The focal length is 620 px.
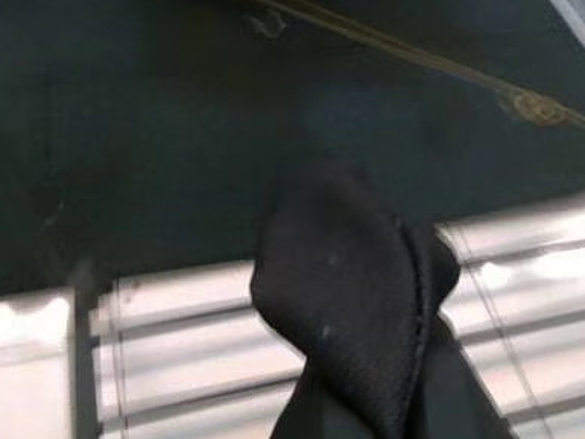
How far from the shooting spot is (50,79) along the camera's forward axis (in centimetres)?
108.9

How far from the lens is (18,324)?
32.77 inches

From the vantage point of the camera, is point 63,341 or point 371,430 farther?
point 63,341

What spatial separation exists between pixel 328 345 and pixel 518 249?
0.931 metres

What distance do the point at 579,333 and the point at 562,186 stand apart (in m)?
0.271

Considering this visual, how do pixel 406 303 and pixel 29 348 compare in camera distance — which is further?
pixel 29 348

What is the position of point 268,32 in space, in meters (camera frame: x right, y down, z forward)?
(-0.046, -0.360, 1.196)

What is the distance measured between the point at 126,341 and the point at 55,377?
0.314 feet

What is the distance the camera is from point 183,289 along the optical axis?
869 millimetres

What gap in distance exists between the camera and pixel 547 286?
35.38 inches

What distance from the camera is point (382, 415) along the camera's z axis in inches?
2.59

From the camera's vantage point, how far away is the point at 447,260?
0.084 meters

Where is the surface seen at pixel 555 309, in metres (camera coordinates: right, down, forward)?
(0.386, 0.132, 0.876)

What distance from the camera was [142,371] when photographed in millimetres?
799

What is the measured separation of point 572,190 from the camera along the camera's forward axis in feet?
3.287

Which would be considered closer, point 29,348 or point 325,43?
point 29,348

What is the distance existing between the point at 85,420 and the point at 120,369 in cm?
16.7
